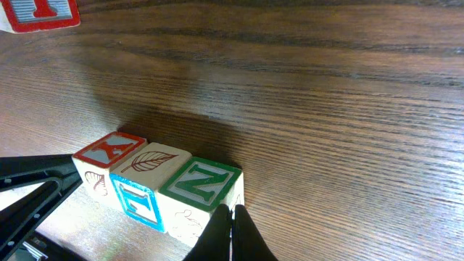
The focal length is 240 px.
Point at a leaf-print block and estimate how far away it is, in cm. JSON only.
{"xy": [141, 175], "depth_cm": 10.9}
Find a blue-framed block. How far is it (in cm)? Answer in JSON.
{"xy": [135, 196], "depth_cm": 11.1}
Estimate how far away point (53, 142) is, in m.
0.205
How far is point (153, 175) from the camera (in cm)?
10.9
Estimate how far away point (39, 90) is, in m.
0.174
